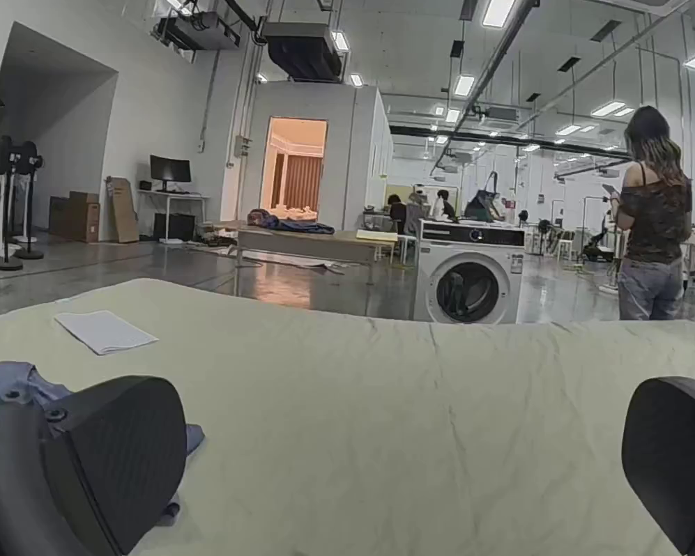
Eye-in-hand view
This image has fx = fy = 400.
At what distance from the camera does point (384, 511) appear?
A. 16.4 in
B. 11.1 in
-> A.
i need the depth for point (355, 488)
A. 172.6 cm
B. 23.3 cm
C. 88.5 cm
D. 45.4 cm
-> D.
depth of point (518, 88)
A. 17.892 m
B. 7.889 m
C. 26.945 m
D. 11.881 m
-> B.
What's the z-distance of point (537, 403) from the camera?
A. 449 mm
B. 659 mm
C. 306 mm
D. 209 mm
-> B.
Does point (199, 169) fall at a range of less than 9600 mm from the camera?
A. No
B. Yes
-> B.
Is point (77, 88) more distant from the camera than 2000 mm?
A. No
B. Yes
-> B.
